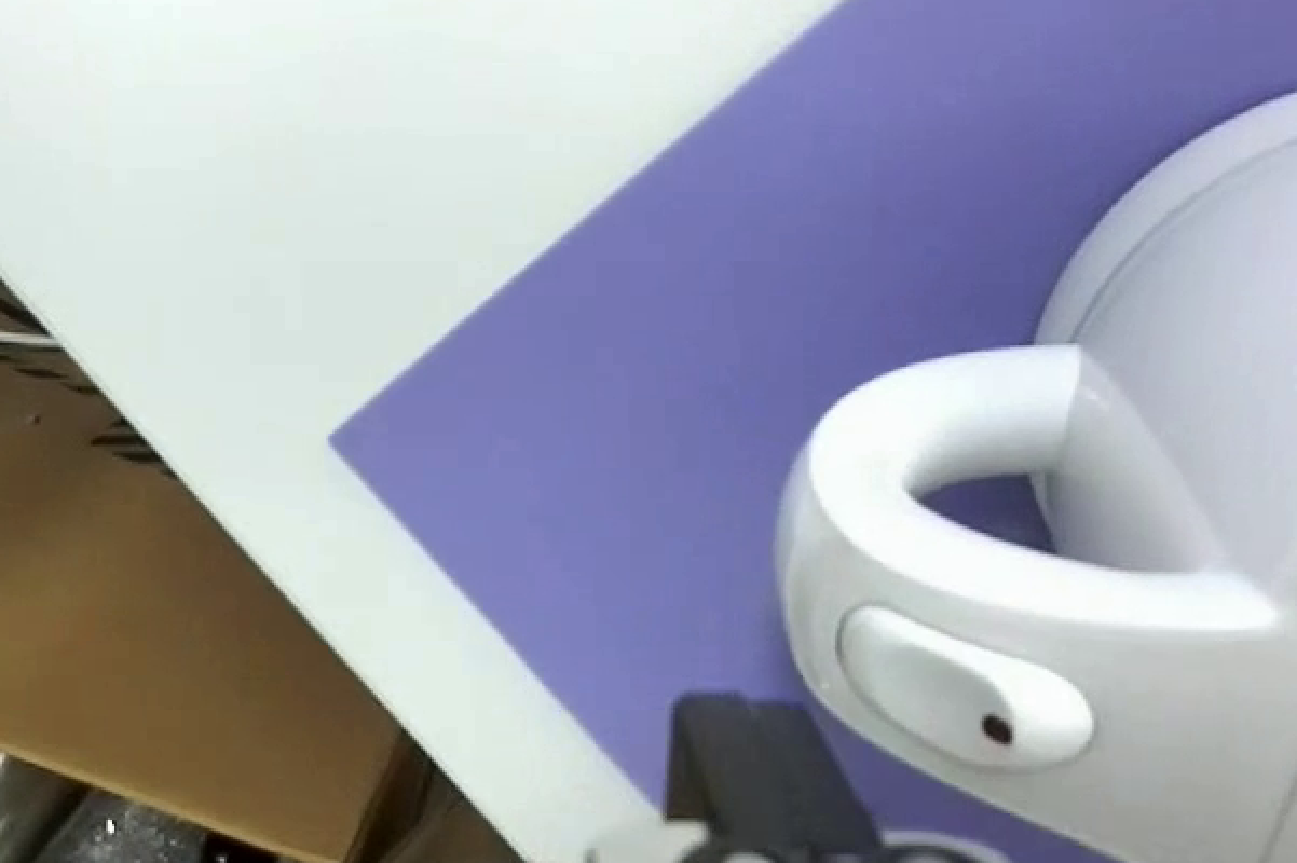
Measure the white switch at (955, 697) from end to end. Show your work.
True span ≈ 3.6 cm
Edges: (840, 654), (1085, 745)
Apparent span = √((1085 − 840)² + (745 − 654)²) = 261 px
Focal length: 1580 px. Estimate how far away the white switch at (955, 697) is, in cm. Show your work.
Depth = focal length × true span ÷ apparent span = 1580 × 3.6 ÷ 261 = 21.8 cm
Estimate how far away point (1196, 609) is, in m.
0.209
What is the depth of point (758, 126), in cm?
35.6
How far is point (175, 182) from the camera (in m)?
0.393
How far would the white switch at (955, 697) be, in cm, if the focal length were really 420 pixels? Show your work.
Depth = focal length × true span ÷ apparent span = 420 × 3.6 ÷ 261 = 5.8 cm
